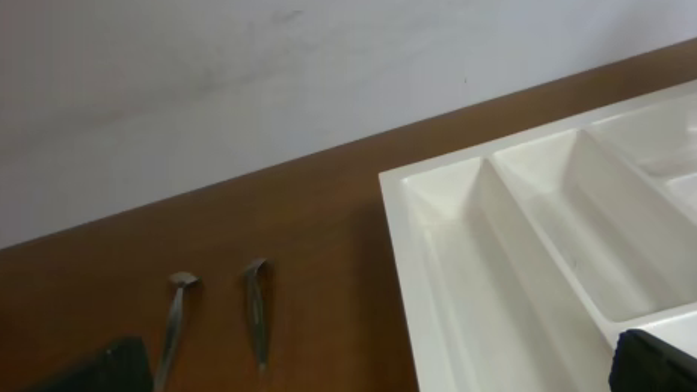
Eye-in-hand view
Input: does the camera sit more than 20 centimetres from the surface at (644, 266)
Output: Yep.
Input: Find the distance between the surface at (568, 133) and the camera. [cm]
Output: 38.2 centimetres.
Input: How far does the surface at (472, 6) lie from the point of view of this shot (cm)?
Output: 55.4 centimetres.
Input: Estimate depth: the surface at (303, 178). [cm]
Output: 57.8 centimetres.
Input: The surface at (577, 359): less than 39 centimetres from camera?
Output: Yep.
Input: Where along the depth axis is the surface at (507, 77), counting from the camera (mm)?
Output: 595 millimetres.
